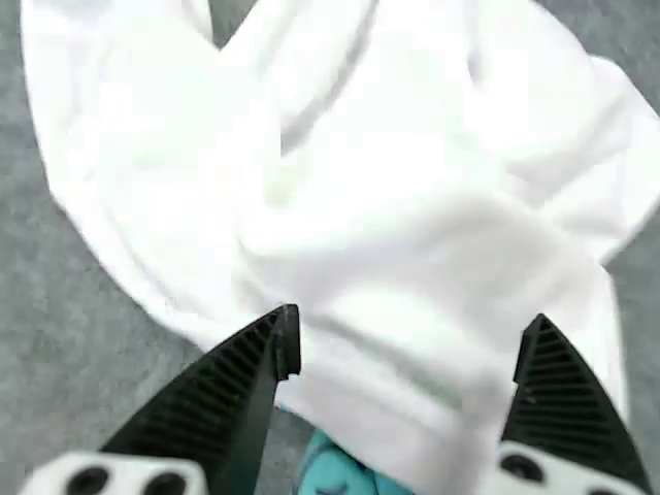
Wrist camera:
- If I'm looking through this camera, how far away is the surface at <503, 90>? In cm, please.
- 21.3 centimeters
- Which is more close to camera, the surface at <89, 314> or the surface at <275, 29>?
- the surface at <89, 314>
- Could you tell me how far apart the surface at <571, 59> and the surface at <503, 90> really are? In cm, please.
- 3.8 centimeters
